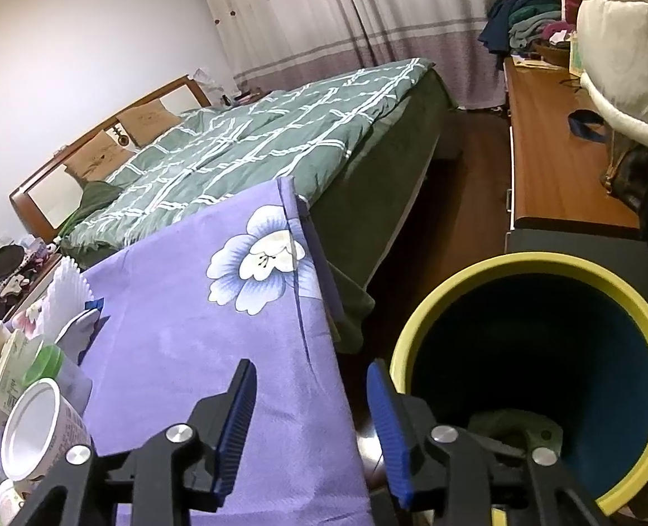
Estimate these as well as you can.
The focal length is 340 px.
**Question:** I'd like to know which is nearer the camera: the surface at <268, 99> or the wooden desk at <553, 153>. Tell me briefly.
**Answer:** Going with the wooden desk at <553, 153>.

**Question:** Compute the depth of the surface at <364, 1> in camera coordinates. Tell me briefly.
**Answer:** Estimated at 221.2 centimeters.

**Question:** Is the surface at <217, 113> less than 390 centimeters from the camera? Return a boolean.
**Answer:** true

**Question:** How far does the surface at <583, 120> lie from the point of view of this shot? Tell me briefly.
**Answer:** Roughly 63.5 centimeters.

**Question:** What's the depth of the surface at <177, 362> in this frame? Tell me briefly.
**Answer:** 24.9 centimeters.

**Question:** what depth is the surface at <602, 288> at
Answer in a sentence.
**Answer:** I'd say 22.6 centimeters.

